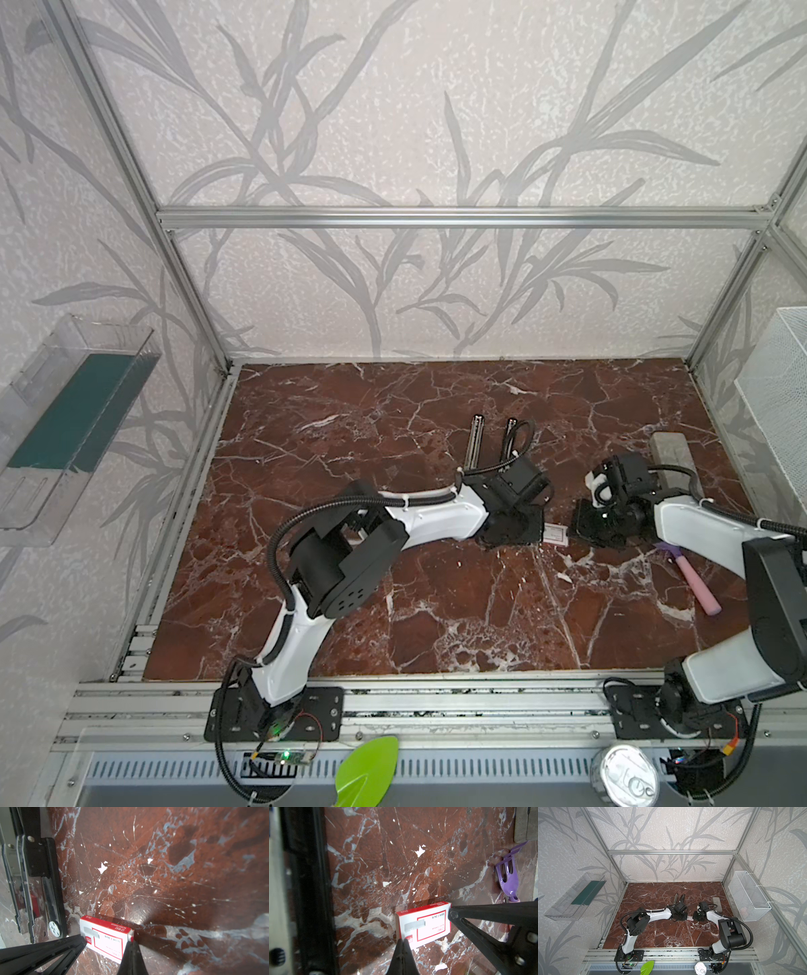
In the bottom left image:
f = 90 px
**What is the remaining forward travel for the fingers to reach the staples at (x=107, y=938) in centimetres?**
1.0 cm

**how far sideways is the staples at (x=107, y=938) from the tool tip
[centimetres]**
2.5 cm left

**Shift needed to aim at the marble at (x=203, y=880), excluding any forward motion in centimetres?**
5.2 cm right, then 6.5 cm up

